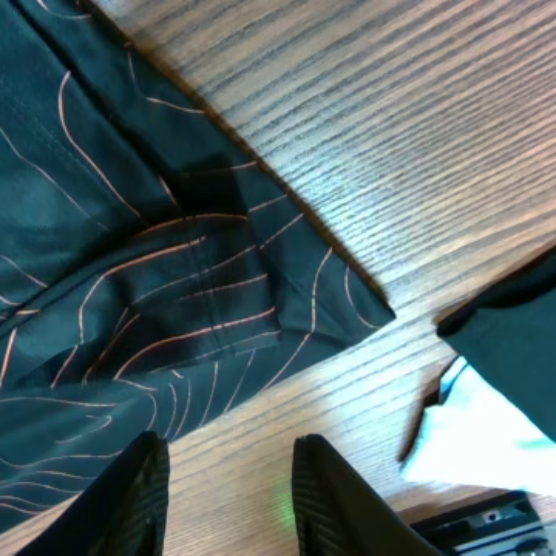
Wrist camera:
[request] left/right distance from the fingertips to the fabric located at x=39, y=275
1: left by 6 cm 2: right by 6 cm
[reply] 1
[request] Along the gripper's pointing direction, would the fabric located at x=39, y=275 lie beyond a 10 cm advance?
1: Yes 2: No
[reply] 2
